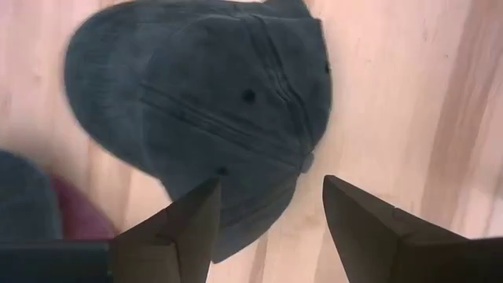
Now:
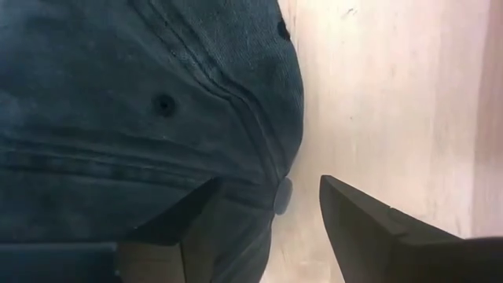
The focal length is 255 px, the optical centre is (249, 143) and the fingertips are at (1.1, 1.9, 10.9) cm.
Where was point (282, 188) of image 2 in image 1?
[308, 158]
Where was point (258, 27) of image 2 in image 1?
[314, 65]
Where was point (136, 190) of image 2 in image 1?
[223, 142]
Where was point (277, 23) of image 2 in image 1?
[324, 64]
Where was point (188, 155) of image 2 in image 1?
[254, 129]
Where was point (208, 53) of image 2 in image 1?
[284, 73]
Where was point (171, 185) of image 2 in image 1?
[239, 144]
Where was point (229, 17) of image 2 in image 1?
[301, 57]
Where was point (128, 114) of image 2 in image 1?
[227, 98]
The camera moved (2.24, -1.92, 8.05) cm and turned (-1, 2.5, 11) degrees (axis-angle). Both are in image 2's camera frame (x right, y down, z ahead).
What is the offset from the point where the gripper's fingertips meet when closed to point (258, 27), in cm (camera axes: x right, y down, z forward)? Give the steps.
In image 1: (314, 65)
Lens distortion: small
Corrected for the turn = (314, 65) rotated by (1, -2.5, -11) degrees = (286, 51)
Parallax in x = 286 - 258 = 28 px
Pixels from centre = 286 - 249 = 37 px
Depth = (focal length * move right - pixels from centre * move ahead) / parallax = (255 * 2.24 - 37 * 8.05) / 28 = (571.2 - 297.85) / 28 = 273.35 / 28 = 9.8 cm
Right of the camera = (x - centre x) * depth / focal length = (258 - 249) * 9.8 / 255 = 0.3 cm
Down from the camera = (y - centre y) * depth / focal length = (27 - 143) * 9.8 / 255 = -4.5 cm
Offset = (right, down, depth) - fingertips = (0.3, -4.5, 9.8) - (1.1, 1.9, 10.9) = (-0.8, -6.4, -1.1) cm
Is that point where the fingertips would close? no
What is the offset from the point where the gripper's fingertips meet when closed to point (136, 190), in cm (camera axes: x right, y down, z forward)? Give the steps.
In image 1: (223, 142)
Lens distortion: small
Corrected for the turn = (223, 142) rotated by (1, -2.5, -11) degrees = (212, 144)
Parallax in x = 212 - 136 = 76 px
Pixels from centre = 212 - 249 = -37 px
Depth = (focal length * move right - pixels from centre * move ahead) / parallax = (255 * 2.24 - (-37) * 8.05) / 76 = (571.2 - (-297.85)) / 76 = 869.05 / 76 = 11.4 cm
Right of the camera = (x - centre x) * depth / focal length = (136 - 249) * 11.4 / 255 = -5.1 cm
Down from the camera = (y - centre y) * depth / focal length = (190 - 143) * 11.4 / 255 = 2.1 cm
Offset = (right, down, depth) - fingertips = (-5.1, 2.1, 11.4) - (1.1, 1.9, 10.9) = (-6.2, 0.2, 0.5) cm
Is that point where the fingertips would close? no
